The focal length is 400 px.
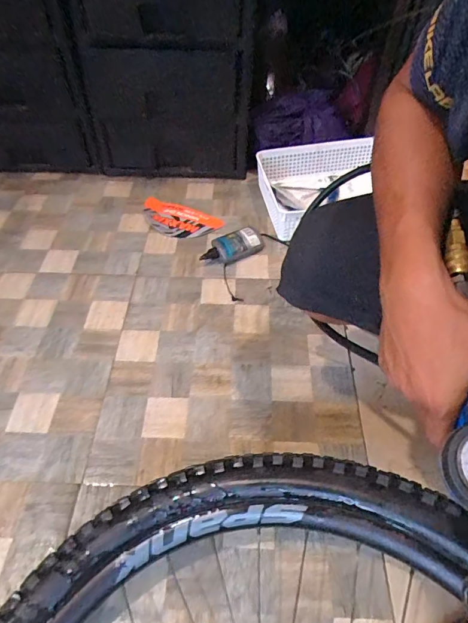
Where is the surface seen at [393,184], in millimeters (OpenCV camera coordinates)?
(142, -113, 357)

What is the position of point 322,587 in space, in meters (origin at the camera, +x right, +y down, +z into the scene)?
(0.106, 0.331, 0.480)

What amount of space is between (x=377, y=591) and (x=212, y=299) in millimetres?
505

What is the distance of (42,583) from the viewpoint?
42.4 centimetres

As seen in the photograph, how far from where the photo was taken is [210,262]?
0.81m

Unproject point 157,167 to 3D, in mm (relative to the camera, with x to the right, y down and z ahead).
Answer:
(-195, -368, 1025)

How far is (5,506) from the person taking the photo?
536mm

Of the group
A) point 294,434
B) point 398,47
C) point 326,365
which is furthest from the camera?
point 398,47

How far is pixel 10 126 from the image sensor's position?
999mm

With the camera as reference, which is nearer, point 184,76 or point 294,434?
point 294,434

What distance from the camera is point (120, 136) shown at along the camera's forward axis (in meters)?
1.00

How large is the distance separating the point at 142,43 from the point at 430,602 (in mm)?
1009

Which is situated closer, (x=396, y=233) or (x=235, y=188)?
(x=396, y=233)

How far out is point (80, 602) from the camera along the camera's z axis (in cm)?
41.9

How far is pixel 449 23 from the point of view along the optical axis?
29.0cm

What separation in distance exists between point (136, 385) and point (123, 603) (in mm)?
289

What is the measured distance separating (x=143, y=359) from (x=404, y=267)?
18.70 inches

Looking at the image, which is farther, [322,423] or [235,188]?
[235,188]

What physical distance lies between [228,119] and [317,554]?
0.92m

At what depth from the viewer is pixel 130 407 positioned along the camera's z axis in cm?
62.6

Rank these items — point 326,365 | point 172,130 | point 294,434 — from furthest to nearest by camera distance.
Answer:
point 172,130 → point 326,365 → point 294,434

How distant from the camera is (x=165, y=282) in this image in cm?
79.5

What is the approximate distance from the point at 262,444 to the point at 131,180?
0.74m
